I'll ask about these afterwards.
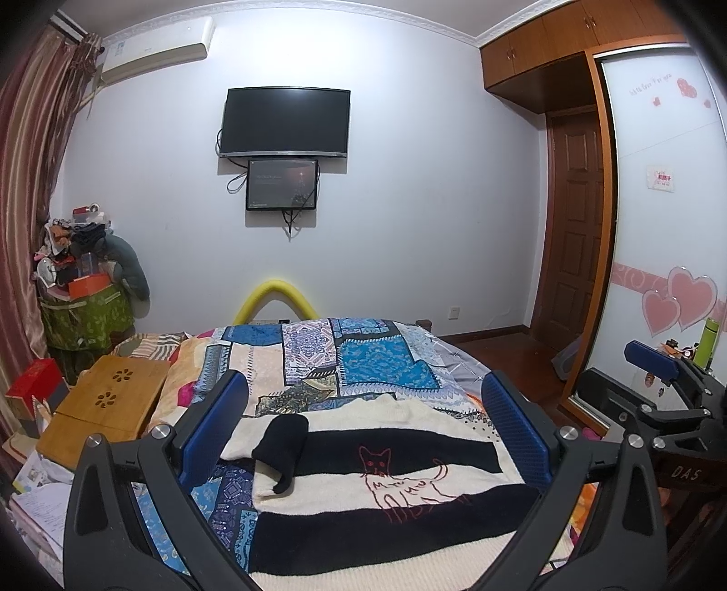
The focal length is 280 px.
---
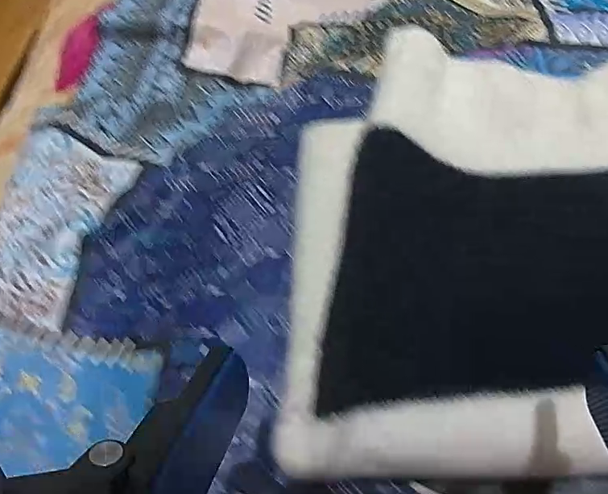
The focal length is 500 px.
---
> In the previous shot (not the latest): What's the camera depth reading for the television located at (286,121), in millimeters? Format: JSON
{"estimate_mm": 1311}
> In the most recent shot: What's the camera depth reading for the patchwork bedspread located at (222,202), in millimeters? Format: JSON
{"estimate_mm": 262}
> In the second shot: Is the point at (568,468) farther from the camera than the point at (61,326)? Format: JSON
{"estimate": false}
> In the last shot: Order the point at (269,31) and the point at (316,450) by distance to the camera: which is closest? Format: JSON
{"estimate": "point at (316,450)"}
